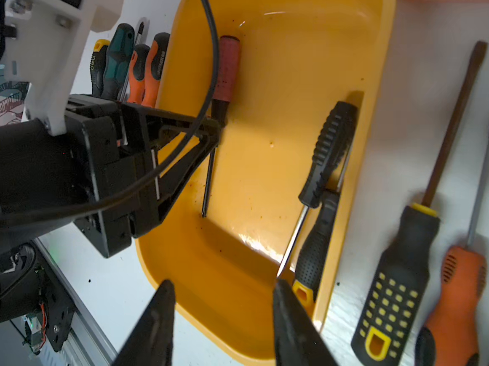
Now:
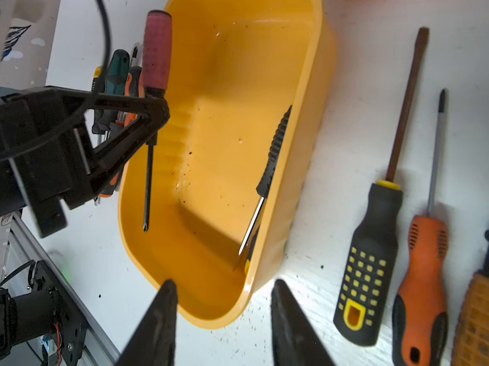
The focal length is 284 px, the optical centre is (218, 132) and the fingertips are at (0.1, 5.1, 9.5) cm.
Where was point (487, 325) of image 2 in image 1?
out of view
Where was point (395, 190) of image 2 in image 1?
[432, 217]
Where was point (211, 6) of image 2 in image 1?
out of view
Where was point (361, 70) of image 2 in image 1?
[403, 79]
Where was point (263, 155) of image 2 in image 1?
[306, 159]
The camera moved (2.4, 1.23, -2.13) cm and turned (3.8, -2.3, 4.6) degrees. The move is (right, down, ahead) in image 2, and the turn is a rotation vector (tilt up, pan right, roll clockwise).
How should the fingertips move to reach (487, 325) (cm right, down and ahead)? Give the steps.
In image 1: out of view, so can't triangulate
Estimated depth ≈ 13.8 cm
Right of the camera ≈ 13.1 cm
Down from the camera ≈ 8.8 cm
From the fingertips = (right, down, depth) − fingertips = (13.1, 8.8, 13.8) − (0.1, 5.1, 9.5) = (13.0, 3.7, 4.3) cm
Would closing now pinch that exact spot? no
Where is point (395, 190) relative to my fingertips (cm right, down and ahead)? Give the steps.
In image 1: (432, 217)
Lens distortion: small
With the camera's turn undone = (432, 217) rotated by (-3.8, 2.3, -4.6) degrees = (463, 222)
Disparity in x = 463 − 395 = 68 px
Pixels from centre = 463 − 218 = 245 px
Depth = (focal length × move right − pixels from centre × move ahead) ÷ disparity = (284 × 2.4 − 245 × (-2.13)) ÷ 68 = (681.6 − (-521.85)) ÷ 68 = 1203.45 ÷ 68 = 17.7 cm
Right of the camera ≈ 11.1 cm
Down from the camera ≈ 3.4 cm
From the fingertips = (right, down, depth) − fingertips = (11.1, 3.4, 17.7) − (0.1, 5.1, 9.5) = (11.0, -1.7, 8.2) cm
Would closing now pinch that exact spot? no
